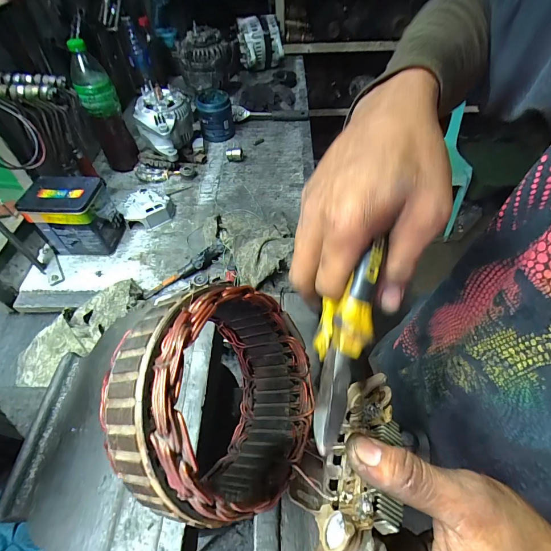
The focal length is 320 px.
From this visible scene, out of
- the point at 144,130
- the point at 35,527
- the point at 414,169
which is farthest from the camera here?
the point at 144,130

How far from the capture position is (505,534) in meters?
0.148

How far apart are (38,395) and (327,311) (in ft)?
1.181

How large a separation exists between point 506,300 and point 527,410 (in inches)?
3.49

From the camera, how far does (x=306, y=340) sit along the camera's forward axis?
265 millimetres

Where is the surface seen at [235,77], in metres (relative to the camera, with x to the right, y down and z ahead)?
(-0.147, -0.723, 1.164)

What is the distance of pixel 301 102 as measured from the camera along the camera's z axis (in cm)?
102.6

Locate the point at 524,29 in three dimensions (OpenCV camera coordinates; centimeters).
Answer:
(18.6, -18.4, 23.7)

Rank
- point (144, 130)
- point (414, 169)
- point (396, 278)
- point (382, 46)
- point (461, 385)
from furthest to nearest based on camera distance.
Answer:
point (382, 46)
point (144, 130)
point (461, 385)
point (396, 278)
point (414, 169)

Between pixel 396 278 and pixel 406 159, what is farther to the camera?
pixel 396 278

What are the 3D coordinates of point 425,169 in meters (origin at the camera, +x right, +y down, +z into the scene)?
(0.081, -0.057, 0.172)

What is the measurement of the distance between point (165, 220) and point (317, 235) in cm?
58.7

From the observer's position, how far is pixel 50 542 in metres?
0.210

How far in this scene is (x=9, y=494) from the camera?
274 millimetres

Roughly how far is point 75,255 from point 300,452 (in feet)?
2.123

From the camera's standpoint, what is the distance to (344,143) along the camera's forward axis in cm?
19.2

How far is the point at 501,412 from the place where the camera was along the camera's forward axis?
0.279 metres

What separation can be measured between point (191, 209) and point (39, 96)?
1.058 feet

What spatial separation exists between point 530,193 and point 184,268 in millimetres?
523

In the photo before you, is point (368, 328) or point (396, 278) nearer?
point (368, 328)

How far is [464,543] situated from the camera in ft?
0.492

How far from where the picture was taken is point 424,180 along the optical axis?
6.73 inches

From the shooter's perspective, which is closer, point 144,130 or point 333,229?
point 333,229
